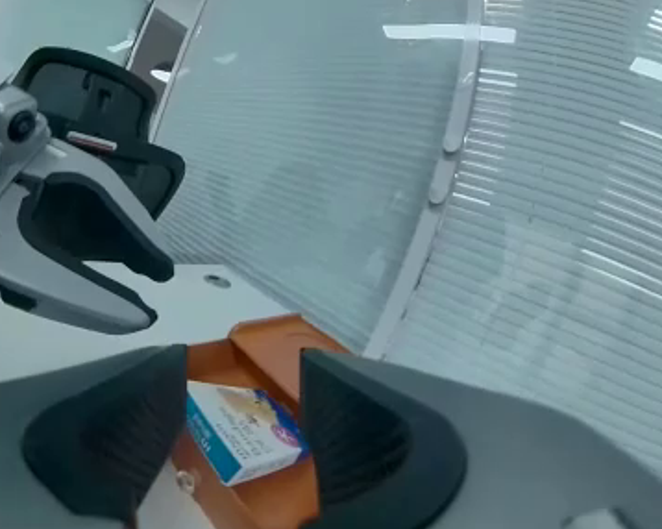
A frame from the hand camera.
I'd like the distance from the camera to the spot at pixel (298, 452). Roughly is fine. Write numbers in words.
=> Twenty-two centimetres.
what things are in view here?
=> grippers, an orange-brown container, a small printed box, a white table, a black chair, glass panels and blinds
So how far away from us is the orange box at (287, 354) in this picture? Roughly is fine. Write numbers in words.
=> Thirty-two centimetres.
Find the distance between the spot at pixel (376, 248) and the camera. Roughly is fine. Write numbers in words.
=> Fifty-six centimetres.
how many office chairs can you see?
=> just one
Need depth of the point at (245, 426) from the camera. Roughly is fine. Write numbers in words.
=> Twenty-one centimetres.
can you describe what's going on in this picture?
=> two dark gripper fingers are reaching over an open orange-brown container on a white table, with a small white and blue box inside it. another grey and black gripper is on the left, with a black office chair behind it. glass panels with closed blinds fill the background.
